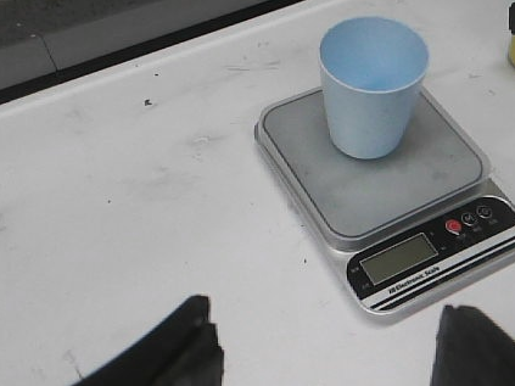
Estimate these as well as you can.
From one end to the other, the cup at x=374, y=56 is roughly 3.9 in.
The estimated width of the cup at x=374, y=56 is 2.5 in.
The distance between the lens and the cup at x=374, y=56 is 17.1 in.
